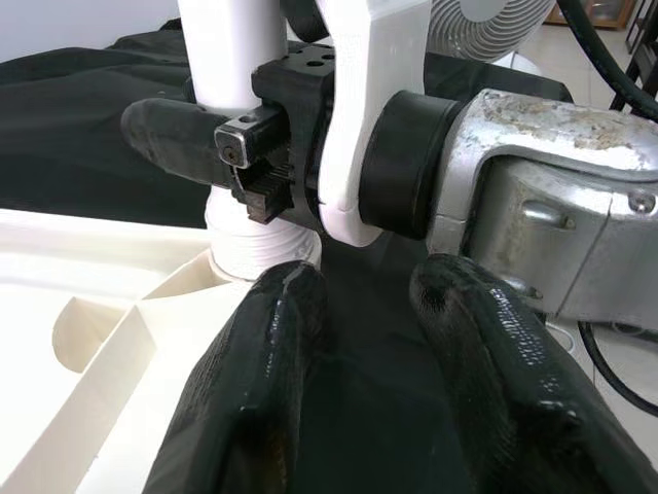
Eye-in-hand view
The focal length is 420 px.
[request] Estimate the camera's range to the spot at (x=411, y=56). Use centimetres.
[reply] 12.5 centimetres.
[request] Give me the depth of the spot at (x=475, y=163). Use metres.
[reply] 0.102 metres.
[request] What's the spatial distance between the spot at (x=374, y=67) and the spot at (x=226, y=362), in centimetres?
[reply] 8.4 centimetres.
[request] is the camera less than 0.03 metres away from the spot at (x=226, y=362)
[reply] No.
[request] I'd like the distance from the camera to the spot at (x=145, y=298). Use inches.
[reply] 7.9 inches.
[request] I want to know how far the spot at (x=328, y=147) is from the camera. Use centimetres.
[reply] 11.8 centimetres.
